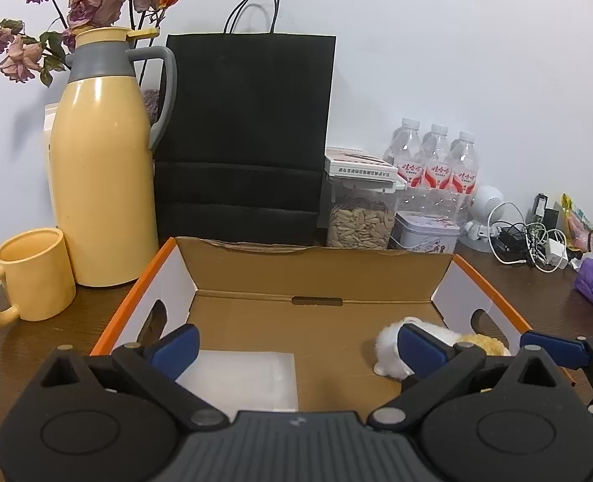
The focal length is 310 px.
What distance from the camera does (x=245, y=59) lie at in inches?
15.18

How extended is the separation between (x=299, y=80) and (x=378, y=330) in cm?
33.9

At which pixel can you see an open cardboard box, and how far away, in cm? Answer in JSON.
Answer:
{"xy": [314, 258], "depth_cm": 33.4}

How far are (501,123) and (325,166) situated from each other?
43.6cm

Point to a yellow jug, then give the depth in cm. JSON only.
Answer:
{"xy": [101, 171], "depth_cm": 28.7}

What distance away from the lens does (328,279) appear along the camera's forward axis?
0.34 m

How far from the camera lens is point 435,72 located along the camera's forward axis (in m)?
0.49

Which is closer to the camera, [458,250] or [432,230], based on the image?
[432,230]

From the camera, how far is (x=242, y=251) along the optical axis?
12.82 inches

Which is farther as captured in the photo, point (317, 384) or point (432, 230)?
point (432, 230)

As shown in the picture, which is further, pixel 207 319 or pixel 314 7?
pixel 314 7

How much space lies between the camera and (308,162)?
437 millimetres

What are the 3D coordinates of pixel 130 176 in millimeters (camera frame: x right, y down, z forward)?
(-191, -75, 317)

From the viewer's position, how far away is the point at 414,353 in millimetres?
116

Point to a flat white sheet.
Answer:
[242, 372]

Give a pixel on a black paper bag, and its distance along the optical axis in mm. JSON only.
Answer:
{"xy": [242, 137], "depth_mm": 427}

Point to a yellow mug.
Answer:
(30, 282)

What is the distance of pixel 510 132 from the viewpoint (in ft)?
1.77

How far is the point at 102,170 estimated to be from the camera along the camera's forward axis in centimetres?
28.8

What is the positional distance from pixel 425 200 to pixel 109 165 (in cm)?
50.7

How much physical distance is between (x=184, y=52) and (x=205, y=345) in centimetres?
40.0

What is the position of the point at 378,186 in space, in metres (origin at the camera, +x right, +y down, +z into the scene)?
(0.116, -0.078, 0.429)
